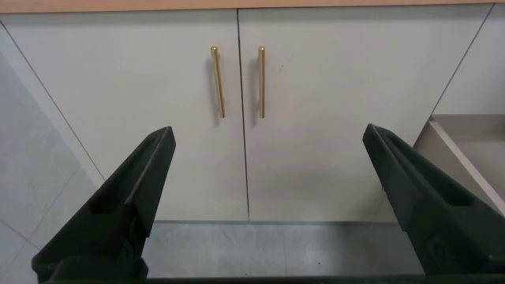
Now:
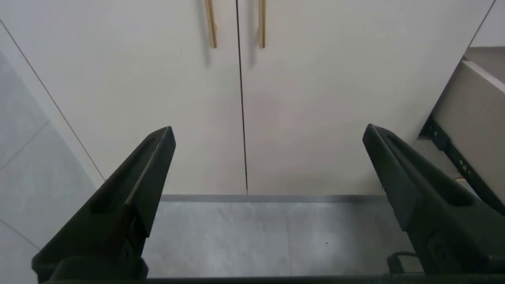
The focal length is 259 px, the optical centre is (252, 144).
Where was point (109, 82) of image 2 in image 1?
[133, 138]
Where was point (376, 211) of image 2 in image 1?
[364, 233]
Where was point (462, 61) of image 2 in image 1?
[429, 121]
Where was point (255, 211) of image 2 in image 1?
[255, 233]
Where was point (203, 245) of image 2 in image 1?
[210, 265]
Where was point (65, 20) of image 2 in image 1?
[101, 96]
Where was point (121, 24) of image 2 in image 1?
[146, 98]
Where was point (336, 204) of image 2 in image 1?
[329, 227]
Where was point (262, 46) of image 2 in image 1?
[262, 117]
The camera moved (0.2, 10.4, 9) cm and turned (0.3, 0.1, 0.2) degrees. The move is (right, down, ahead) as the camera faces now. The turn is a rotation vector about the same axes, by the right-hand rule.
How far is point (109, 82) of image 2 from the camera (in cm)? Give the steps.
Same point in image 1: (133, 138)
Lens distortion: small
Without the rotation = (133, 138) rotated by (-0.3, -0.1, -0.2) degrees = (132, 140)
Disparity in y = 140 - 82 = 58 px
Pixels from centre = 140 - 144 = -4 px
Depth = (focal length * move down - pixels from centre * move ahead) / disparity = (259 * 10.4 - (-4) * 9) / 58 = (2693.6 - (-36)) / 58 = 2729.6 / 58 = 47.1 cm
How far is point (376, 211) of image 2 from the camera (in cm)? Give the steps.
Same point in image 1: (364, 233)
Lens distortion: small
Without the rotation = (364, 233) rotated by (-0.3, -0.1, -0.2) degrees = (364, 234)
Disparity in y = 234 - 211 = 23 px
Pixels from centre = 234 - 144 = 90 px
Depth = (focal length * move down - pixels from centre * move ahead) / disparity = (259 * 10.4 - 90 * 9) / 23 = (2693.6 - 810) / 23 = 1883.6 / 23 = 81.9 cm
